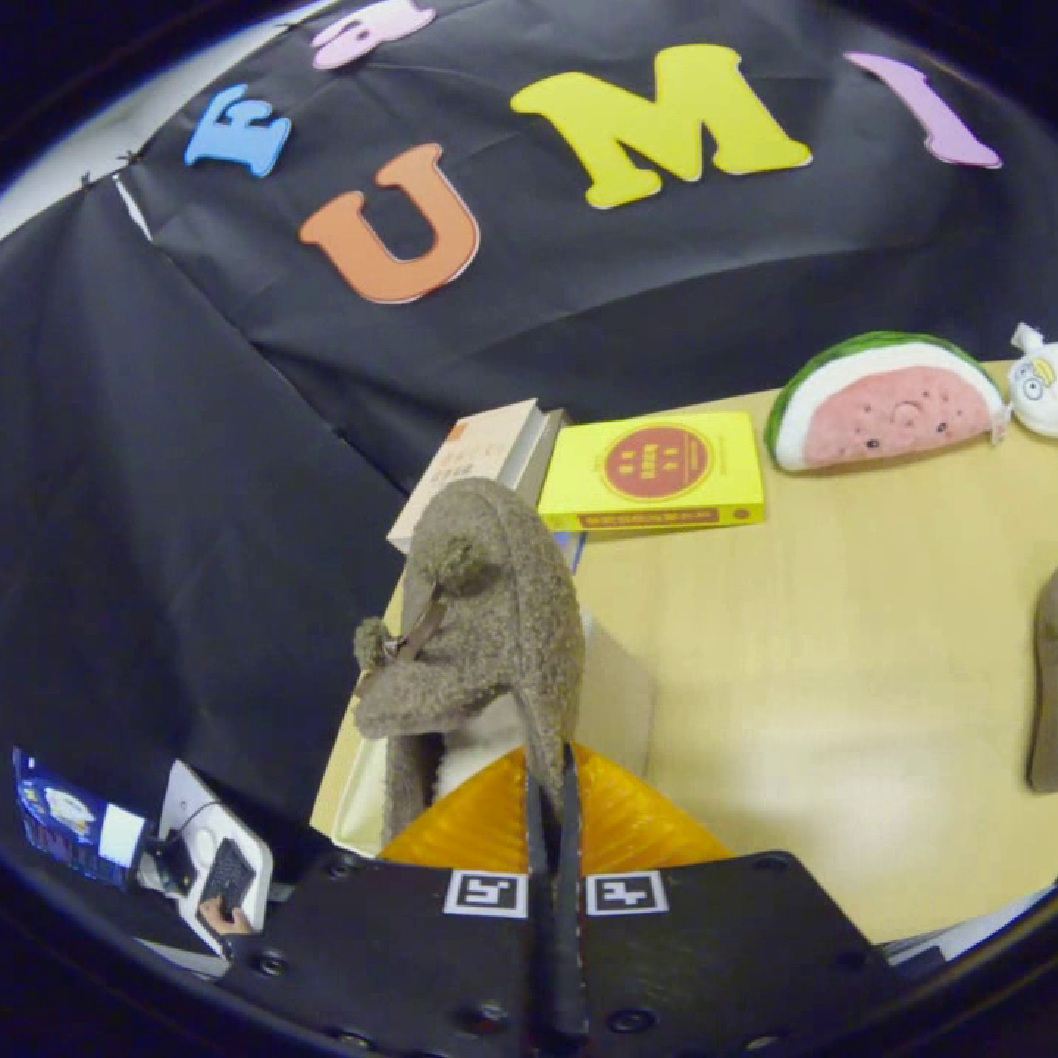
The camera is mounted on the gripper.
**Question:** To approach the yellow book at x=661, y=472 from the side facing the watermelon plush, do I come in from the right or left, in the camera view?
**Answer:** right

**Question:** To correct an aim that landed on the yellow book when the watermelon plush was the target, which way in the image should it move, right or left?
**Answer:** right

